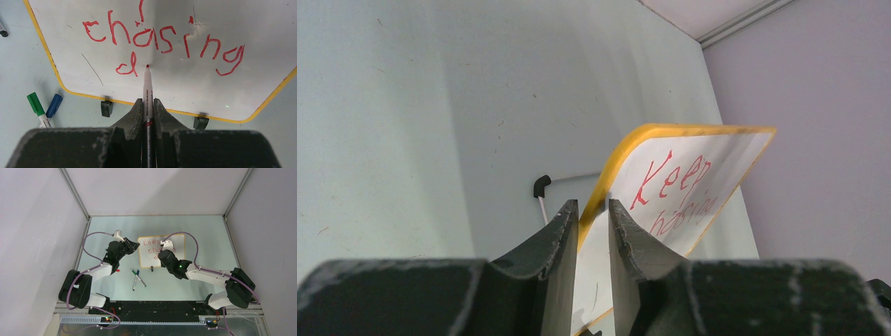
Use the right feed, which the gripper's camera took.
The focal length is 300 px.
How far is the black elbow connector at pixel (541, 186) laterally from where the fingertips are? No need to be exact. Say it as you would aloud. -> left five centimetres
